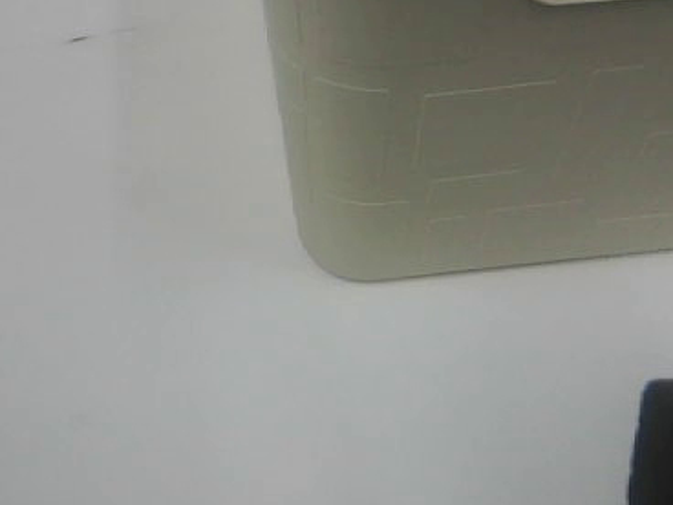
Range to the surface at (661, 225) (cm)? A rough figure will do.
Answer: approx. 42 cm
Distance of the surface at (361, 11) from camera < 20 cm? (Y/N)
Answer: N
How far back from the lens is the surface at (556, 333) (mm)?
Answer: approx. 416 mm
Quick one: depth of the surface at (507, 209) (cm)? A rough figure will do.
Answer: approx. 39 cm
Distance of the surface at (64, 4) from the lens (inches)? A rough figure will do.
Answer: approx. 22 in
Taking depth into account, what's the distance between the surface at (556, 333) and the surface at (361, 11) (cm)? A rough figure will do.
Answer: approx. 19 cm
